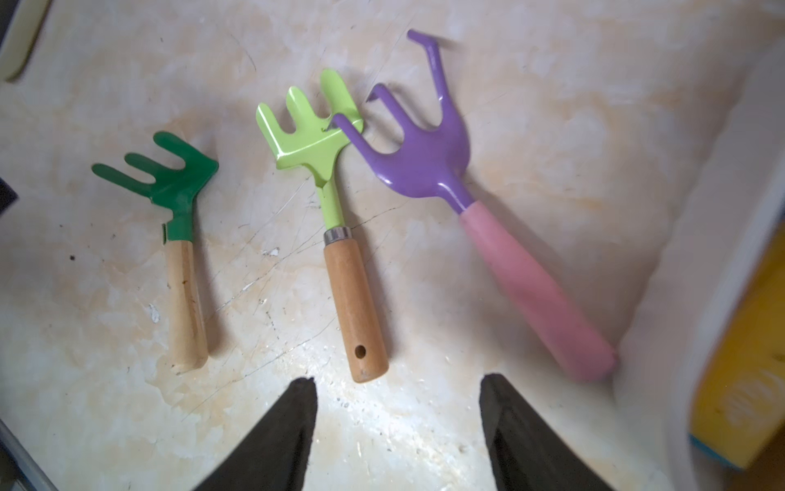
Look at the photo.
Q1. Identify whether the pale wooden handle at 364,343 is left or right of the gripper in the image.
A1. left

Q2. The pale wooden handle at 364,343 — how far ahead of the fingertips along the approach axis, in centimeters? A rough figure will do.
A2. 5

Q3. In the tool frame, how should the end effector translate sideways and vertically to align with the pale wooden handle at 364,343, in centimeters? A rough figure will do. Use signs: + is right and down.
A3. [-2, 3]

